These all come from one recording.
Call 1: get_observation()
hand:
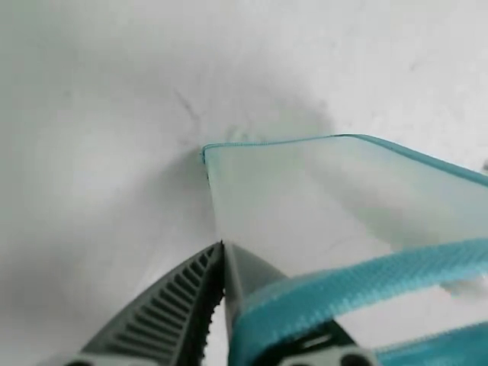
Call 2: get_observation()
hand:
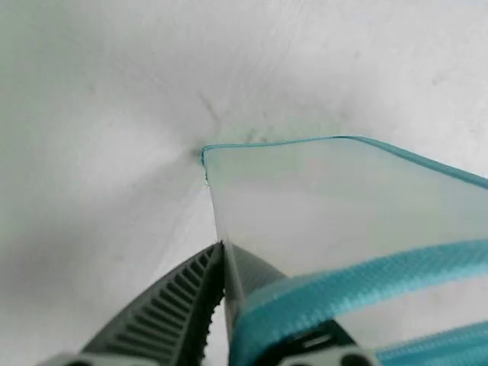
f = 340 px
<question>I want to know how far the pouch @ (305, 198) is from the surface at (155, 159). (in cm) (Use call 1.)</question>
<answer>about 12.3 centimetres</answer>
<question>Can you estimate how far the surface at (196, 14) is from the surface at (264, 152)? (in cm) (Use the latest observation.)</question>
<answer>about 12.5 centimetres</answer>
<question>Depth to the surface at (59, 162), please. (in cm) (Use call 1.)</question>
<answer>about 27.5 centimetres</answer>
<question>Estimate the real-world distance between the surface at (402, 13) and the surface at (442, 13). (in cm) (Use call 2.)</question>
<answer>about 3.5 centimetres</answer>
